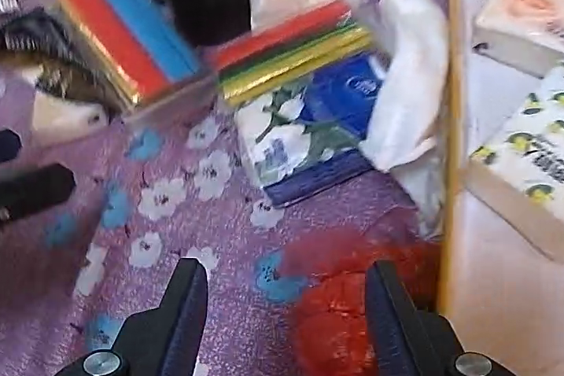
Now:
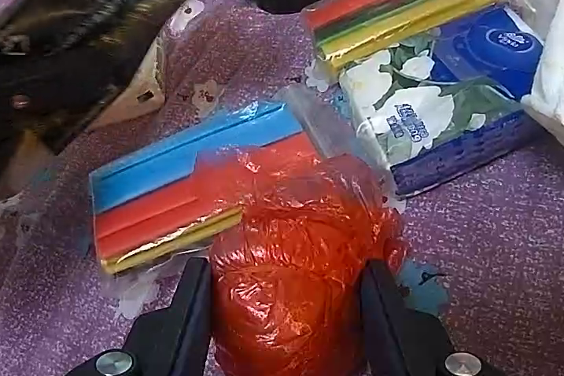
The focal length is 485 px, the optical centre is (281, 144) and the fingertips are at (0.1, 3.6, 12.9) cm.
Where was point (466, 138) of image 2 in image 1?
[319, 167]
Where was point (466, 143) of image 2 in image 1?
[320, 170]
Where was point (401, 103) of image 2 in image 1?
[275, 138]
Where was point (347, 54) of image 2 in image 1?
[240, 95]
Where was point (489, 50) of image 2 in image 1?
[346, 96]
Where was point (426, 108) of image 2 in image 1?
[292, 142]
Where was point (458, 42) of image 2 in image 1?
[323, 89]
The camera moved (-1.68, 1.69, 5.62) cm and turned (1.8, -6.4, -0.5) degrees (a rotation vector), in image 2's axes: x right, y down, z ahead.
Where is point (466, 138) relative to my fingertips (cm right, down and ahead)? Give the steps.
Same point in image 1: (319, 167)
Lens distortion: too large to triangulate
Depth ≈ 13.5 cm
Right of the camera ≈ 5.4 cm
Down from the camera ≈ -0.2 cm
From the fingertips = (right, down, depth) - fingertips = (5.4, -0.2, 13.5) - (0.1, 3.6, 12.9) = (5.3, -3.8, 0.6) cm
Between the fingers? no
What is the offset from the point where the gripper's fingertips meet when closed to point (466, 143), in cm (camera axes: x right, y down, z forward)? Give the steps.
Same point in image 1: (320, 170)
Lens distortion: too large to triangulate
Depth ≈ 13.7 cm
Right of the camera ≈ 5.5 cm
Down from the camera ≈ 0.0 cm
From the fingertips = (right, down, depth) - fingertips = (5.5, 0.0, 13.7) - (0.1, 3.6, 12.9) = (5.4, -3.6, 0.8) cm
Between the fingers? no
